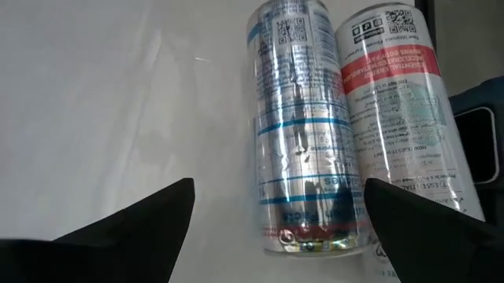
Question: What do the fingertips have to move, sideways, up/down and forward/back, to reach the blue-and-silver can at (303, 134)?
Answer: Right 13 mm, up 19 mm, forward 19 mm

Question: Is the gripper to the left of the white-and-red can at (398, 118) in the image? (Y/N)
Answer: Y

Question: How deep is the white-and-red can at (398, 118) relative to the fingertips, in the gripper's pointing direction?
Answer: ~26 mm

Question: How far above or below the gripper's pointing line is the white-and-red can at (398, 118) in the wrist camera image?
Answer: Up 25 mm

